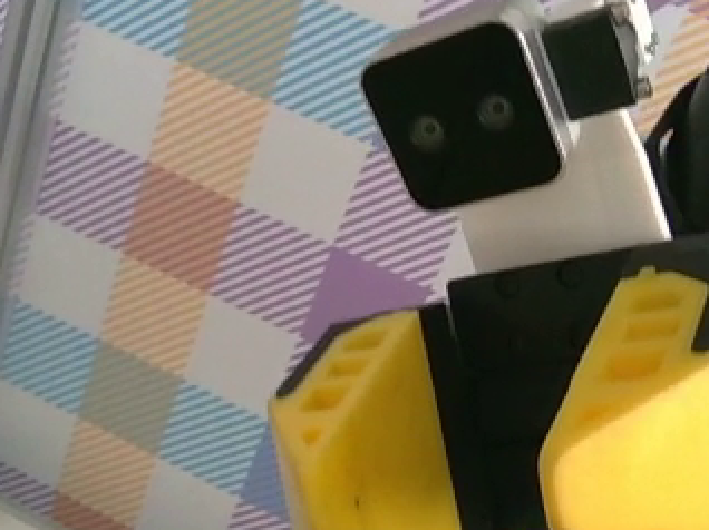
distance camera the spot at [620, 419]
Roughly is fine. 13 centimeters
distance from camera to the spot at [400, 201]? Roughly is fine. 70 centimeters
From where this photo was taken, how far away is the spot at [1, 517]? Roughly is fine. 78 centimeters
Depth estimate for the spot at [179, 386], please. Roughly is fine. 80 centimeters
Give me the range from the camera to the spot at [574, 212]. Roughly is fine. 21 centimeters
